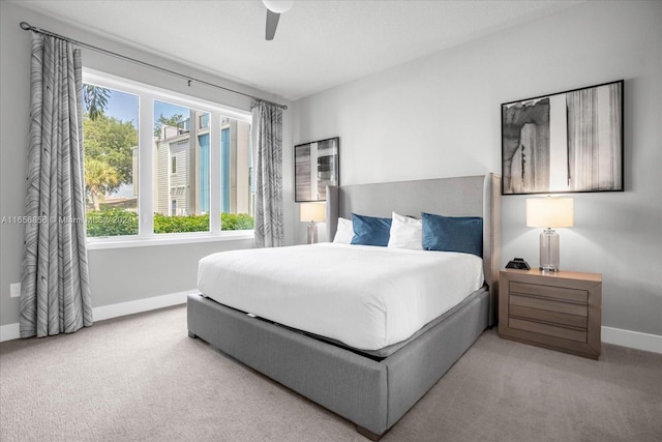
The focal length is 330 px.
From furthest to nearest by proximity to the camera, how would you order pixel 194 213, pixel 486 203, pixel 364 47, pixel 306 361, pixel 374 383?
pixel 194 213 > pixel 364 47 > pixel 486 203 > pixel 306 361 > pixel 374 383

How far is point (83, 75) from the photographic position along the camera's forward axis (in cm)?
322

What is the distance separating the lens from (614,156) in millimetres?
2568

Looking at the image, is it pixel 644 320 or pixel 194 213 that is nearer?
pixel 644 320

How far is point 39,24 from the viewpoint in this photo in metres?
2.91

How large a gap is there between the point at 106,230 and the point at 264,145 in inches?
86.9

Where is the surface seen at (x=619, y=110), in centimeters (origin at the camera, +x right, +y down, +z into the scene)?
(225, -87, 255)

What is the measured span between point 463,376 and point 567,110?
236cm

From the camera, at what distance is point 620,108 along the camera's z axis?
2.55 metres

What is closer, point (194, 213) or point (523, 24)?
point (523, 24)

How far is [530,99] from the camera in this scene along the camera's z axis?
2977 mm

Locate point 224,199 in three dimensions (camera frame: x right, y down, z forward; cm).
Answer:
(-146, -30, 451)

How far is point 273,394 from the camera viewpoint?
1.91 metres

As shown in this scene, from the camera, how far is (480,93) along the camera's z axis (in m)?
3.30

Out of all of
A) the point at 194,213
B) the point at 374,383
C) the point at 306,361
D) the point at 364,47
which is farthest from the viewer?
the point at 194,213

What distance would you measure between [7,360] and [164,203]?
200 centimetres

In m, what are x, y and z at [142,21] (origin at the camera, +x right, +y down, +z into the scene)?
(-1.75, -1.85, 3.03)

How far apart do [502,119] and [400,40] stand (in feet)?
4.26

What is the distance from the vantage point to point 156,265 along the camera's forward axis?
12.2 feet

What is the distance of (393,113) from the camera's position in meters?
3.98

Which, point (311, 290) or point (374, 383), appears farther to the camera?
point (311, 290)

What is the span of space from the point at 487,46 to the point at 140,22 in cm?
335

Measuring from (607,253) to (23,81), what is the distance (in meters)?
5.13
